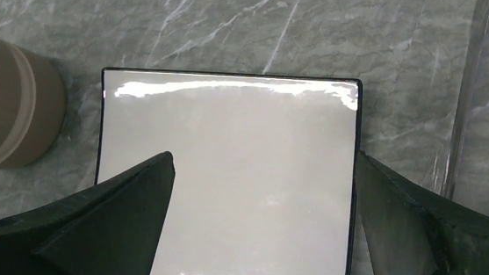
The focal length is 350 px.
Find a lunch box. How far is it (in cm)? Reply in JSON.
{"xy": [17, 112], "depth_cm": 27.1}
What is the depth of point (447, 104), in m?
0.258
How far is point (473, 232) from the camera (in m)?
0.067
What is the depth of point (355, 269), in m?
0.256
